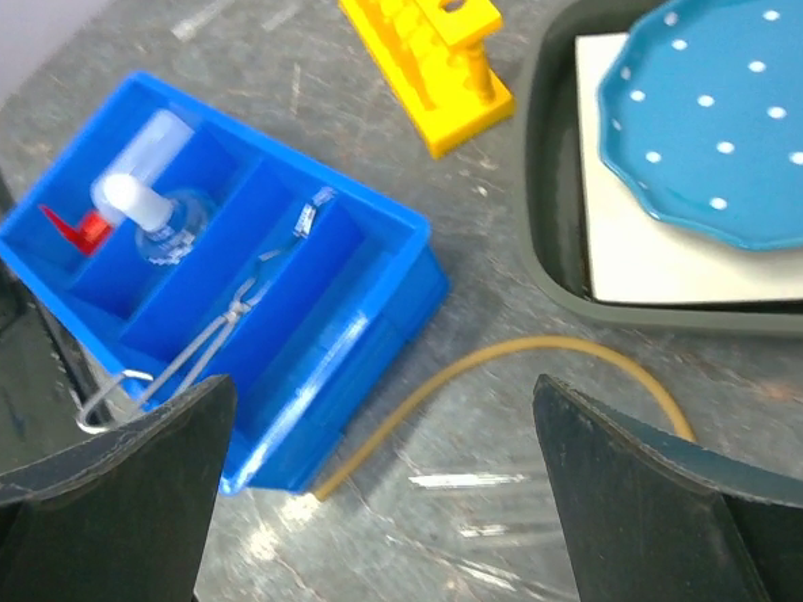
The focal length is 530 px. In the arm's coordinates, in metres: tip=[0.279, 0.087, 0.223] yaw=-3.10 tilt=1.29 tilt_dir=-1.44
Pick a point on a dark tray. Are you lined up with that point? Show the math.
Dark tray: at (550, 205)
Going straight down, the gripper lands at: (484, 478)
Error right in the image ~ 0.064 m
Error up in the image ~ 0.180 m
Image right, in the arm's axes = (cos(yaw), sin(yaw)) = (cos(-3.10), sin(-3.10)) = (-0.999, -0.042)
Image up, in the arm's axes = (-sin(yaw), cos(yaw)) = (0.042, -0.999)
Move = error right * image right + error up * image up = 0.064 * (-0.999, -0.042) + 0.180 * (0.042, -0.999) = (-0.056, -0.183) m
New position = tip + move = (0.279, 0.087) + (-0.056, -0.183) = (0.223, -0.096) m
Distance to move = sqrt((-0.056)**2 + (-0.183)**2) = 0.191 m
Lined up (within 0.02 m)? 0.191 >= 0.02, so no
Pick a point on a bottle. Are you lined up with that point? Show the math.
Bottle: at (170, 221)
Going straight down, the gripper lands at: (484, 478)
Error right in the image ~ -0.218 m
Error up in the image ~ 0.193 m
Image right, in the arm's axes = (cos(yaw), sin(yaw)) = (cos(-3.10), sin(-3.10)) = (-0.999, -0.042)
Image up, in the arm's axes = (-sin(yaw), cos(yaw)) = (0.042, -0.999)
Move = error right * image right + error up * image up = -0.218 * (-0.999, -0.042) + 0.193 * (0.042, -0.999) = (0.226, -0.184) m
New position = tip + move = (0.279, 0.087) + (0.226, -0.184) = (0.505, -0.097) m
Distance to move = sqrt(0.226**2 + (-0.184)**2) = 0.291 m
Lined up (within 0.02 m)? 0.291 >= 0.02, so no
